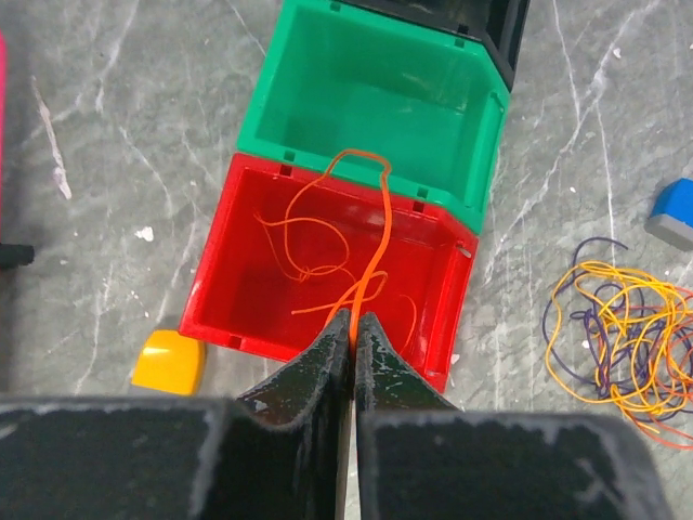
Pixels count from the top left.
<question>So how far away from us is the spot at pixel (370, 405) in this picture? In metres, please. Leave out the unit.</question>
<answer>0.076</answer>
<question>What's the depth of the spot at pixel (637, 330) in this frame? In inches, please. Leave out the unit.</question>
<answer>14.7</answer>
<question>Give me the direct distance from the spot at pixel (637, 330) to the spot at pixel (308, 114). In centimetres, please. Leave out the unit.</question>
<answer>32.8</answer>
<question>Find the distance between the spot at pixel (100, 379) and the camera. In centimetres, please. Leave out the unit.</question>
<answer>35.7</answer>
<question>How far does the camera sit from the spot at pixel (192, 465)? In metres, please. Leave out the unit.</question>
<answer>0.032</answer>
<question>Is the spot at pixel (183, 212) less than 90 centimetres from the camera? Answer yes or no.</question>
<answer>yes</answer>
